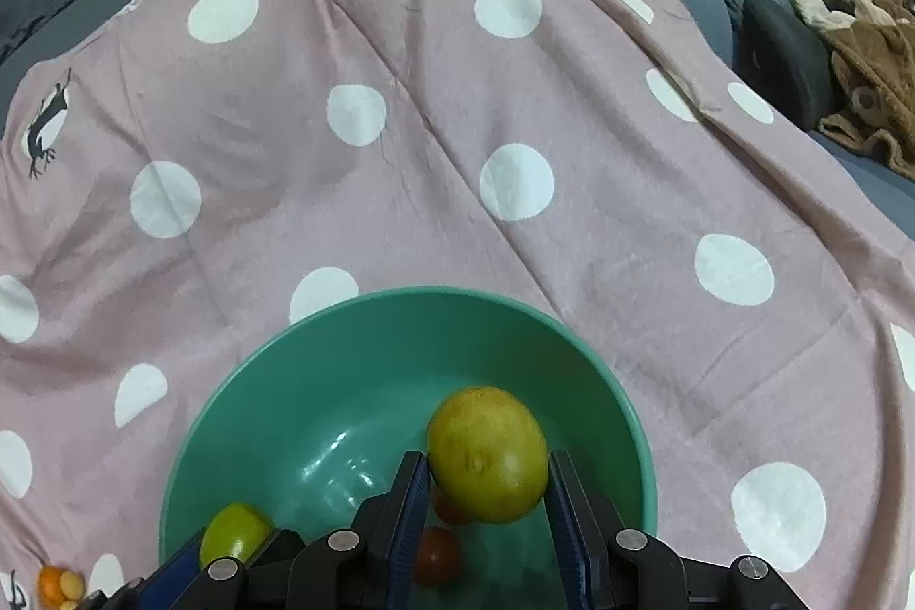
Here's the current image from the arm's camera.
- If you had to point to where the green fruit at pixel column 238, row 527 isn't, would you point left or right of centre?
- right
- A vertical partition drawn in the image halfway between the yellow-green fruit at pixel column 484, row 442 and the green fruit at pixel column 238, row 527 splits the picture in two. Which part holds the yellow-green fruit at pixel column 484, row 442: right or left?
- right
